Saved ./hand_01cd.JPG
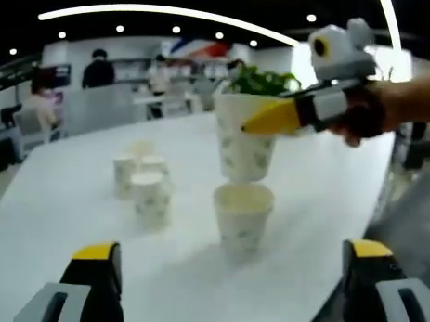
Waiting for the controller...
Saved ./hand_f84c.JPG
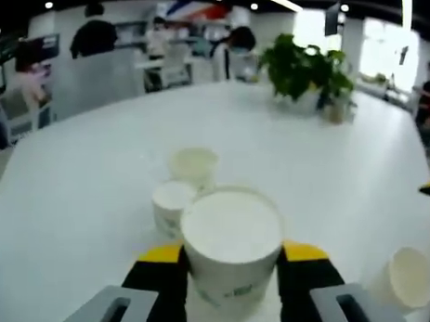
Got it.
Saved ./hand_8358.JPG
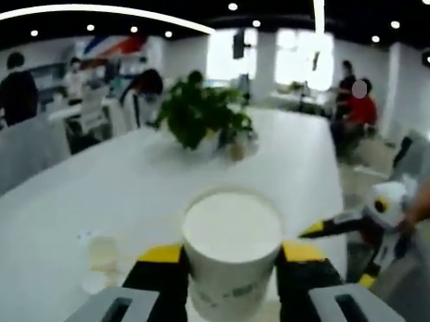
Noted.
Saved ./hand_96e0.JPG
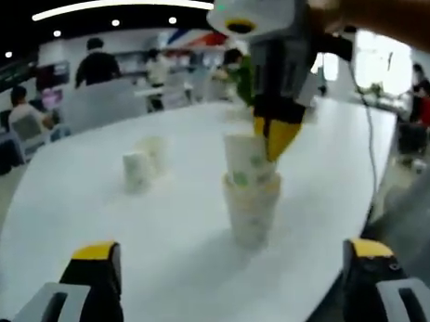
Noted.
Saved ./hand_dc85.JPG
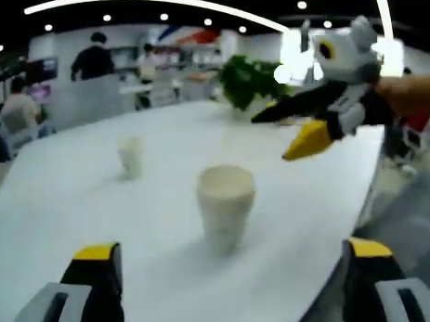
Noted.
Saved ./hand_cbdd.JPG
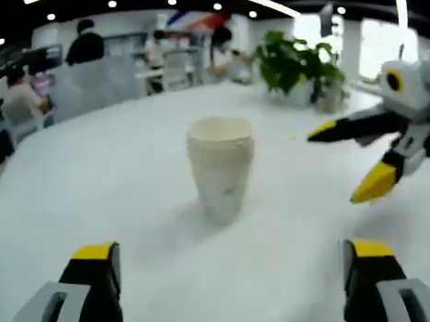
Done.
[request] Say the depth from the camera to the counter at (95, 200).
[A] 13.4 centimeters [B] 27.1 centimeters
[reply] [B] 27.1 centimeters
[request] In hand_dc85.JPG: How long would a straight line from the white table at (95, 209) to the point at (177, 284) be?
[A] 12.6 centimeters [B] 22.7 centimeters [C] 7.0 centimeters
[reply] [B] 22.7 centimeters
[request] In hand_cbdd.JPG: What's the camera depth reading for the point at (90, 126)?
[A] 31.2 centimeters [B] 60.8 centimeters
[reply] [B] 60.8 centimeters
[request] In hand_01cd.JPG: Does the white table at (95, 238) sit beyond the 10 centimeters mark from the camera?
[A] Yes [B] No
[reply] [A] Yes
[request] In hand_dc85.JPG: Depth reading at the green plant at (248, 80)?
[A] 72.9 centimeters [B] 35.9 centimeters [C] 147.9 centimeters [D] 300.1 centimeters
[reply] [A] 72.9 centimeters
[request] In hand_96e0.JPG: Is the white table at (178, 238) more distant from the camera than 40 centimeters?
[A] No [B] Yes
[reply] [A] No
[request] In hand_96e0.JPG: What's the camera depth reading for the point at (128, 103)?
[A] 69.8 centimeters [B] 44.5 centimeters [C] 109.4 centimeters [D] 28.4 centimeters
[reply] [C] 109.4 centimeters
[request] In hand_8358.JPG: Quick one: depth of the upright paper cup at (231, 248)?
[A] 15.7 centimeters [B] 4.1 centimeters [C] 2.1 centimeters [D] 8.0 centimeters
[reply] [D] 8.0 centimeters
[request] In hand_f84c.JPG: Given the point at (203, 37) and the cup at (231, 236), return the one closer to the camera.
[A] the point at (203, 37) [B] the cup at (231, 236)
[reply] [B] the cup at (231, 236)
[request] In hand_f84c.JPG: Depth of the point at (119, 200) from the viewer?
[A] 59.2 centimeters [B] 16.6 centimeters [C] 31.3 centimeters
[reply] [C] 31.3 centimeters
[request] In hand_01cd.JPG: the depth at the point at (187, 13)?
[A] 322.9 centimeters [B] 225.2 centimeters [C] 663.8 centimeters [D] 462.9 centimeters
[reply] [A] 322.9 centimeters
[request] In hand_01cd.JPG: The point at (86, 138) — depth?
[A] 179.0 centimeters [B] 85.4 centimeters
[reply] [B] 85.4 centimeters
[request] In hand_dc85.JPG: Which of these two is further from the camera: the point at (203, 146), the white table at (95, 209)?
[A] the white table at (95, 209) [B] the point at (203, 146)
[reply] [B] the point at (203, 146)
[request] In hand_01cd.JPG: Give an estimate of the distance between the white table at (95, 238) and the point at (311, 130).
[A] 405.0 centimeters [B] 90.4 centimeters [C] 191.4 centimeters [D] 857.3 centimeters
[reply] [B] 90.4 centimeters
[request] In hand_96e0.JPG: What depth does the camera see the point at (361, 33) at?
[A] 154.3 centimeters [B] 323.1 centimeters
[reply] [B] 323.1 centimeters
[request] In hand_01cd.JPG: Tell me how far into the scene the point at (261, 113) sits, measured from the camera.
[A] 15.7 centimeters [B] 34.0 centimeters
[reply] [A] 15.7 centimeters
